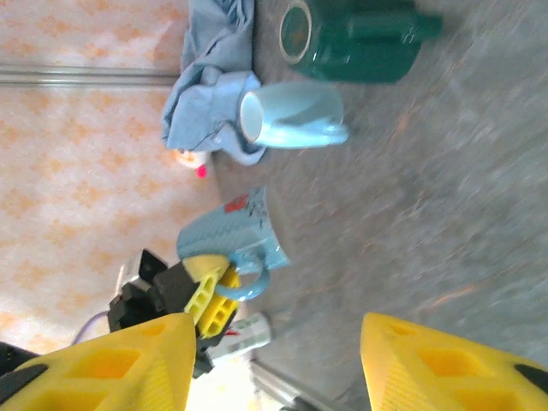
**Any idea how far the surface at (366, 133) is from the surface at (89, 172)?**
The Euclidean distance from the surface at (366, 133) to the surface at (89, 172) measures 0.615 metres.

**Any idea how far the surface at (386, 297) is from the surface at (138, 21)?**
The Euclidean distance from the surface at (386, 297) to the surface at (138, 21) measures 0.643 metres.

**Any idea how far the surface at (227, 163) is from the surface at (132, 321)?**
The Euclidean distance from the surface at (227, 163) to the surface at (132, 321) measures 0.506 metres.

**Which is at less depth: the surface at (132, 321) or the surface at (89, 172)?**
In this photo, of the surface at (132, 321) and the surface at (89, 172), the one closer to the camera is the surface at (132, 321).

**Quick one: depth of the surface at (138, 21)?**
The surface at (138, 21) appears at a camera distance of 0.626 metres.

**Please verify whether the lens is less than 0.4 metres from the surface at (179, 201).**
No

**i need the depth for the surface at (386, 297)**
Looking through the camera, the surface at (386, 297) is about 0.394 metres away.

